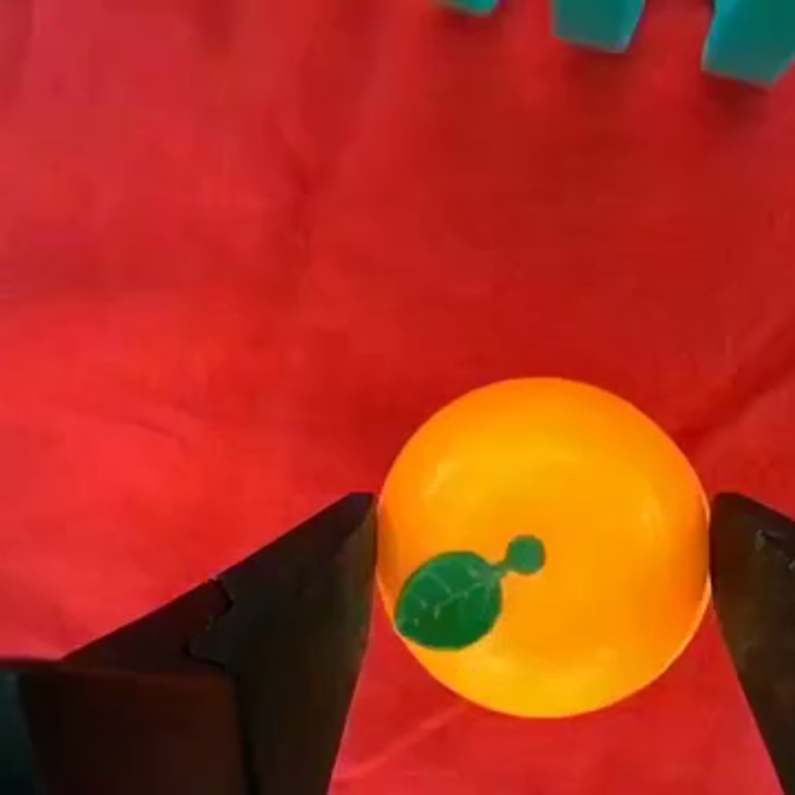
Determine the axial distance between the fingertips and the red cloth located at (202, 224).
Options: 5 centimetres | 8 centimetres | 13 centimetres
5 centimetres

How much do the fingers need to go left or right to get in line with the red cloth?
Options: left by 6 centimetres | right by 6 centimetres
left by 6 centimetres

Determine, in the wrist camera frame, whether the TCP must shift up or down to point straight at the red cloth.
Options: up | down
up

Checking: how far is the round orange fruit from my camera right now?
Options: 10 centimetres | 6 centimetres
10 centimetres

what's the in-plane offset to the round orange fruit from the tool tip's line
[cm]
right by 0 centimetres / up by 1 centimetre

